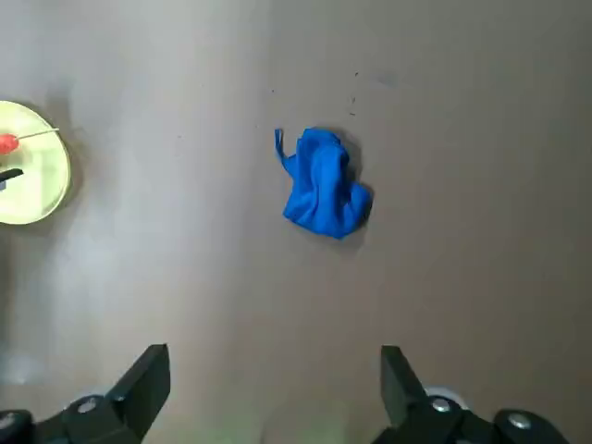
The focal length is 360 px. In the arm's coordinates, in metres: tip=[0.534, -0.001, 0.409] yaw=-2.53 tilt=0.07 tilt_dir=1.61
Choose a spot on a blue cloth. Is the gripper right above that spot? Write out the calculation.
Blue cloth: at (324, 190)
Spot straight below the gripper: (302, 215)
Offset right in the image ≈ 0.032 m
Offset up in the image ≈ 0.039 m
Image right, in the arm's axes = (cos(yaw), sin(yaw)) = (cos(-2.53), sin(-2.53)) = (-0.819, -0.574)
Image up, in the arm's axes = (-sin(yaw), cos(yaw)) = (0.574, -0.819)
Move = offset right · image right + offset up · image up = 0.032 · (-0.819, -0.574) + 0.039 · (0.574, -0.819) = (-0.004, -0.050) m
Goal = tip + move = (0.534, -0.001) + (-0.004, -0.050) = (0.530, -0.051) m
Distance to move = √((-0.004)² + (-0.050)²) = 0.050 m
Lined up (within 0.02 m)? 0.050 ≥ 0.02, so no
